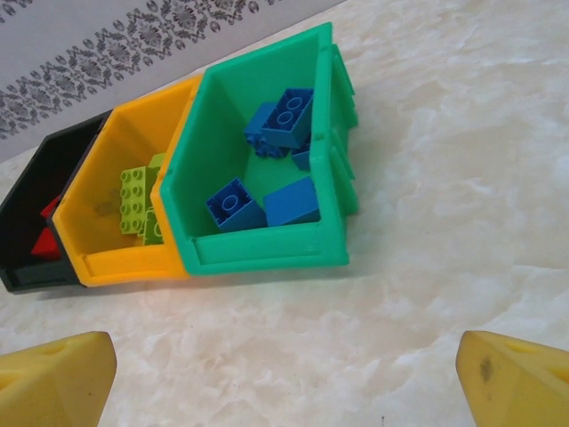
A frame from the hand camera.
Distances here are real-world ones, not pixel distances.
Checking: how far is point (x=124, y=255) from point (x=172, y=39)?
0.347m
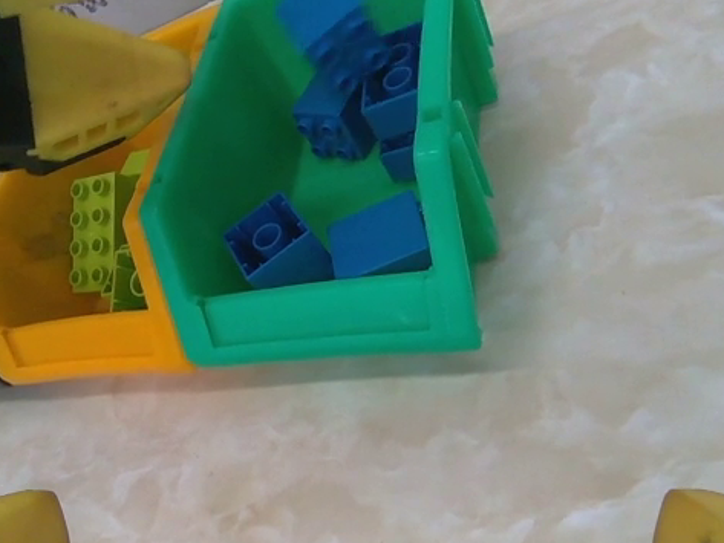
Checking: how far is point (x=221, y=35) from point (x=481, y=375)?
0.194m
